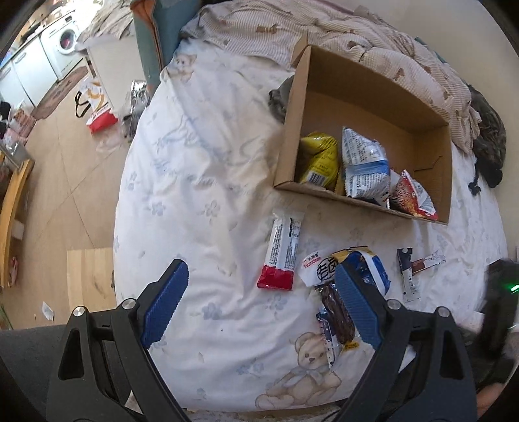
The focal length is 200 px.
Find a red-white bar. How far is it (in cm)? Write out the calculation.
Location: (282, 249)
Edge pixels: (268, 247), (296, 252)
Apparent size = √((296 − 268)² + (252 − 247)²) = 28 px
Physical size ≈ 3.4 cm
Depth = focal length × physical size / apparent size = 200 × 3.4 / 28 = 24.3 cm
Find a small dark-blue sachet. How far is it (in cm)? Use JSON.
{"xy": [409, 275], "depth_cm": 24.3}
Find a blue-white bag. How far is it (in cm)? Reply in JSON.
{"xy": [367, 165], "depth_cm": 21.0}
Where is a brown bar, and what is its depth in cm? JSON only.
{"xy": [339, 311], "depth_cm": 20.5}
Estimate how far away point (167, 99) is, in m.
0.312
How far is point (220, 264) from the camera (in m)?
0.223
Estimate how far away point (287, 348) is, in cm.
19.3
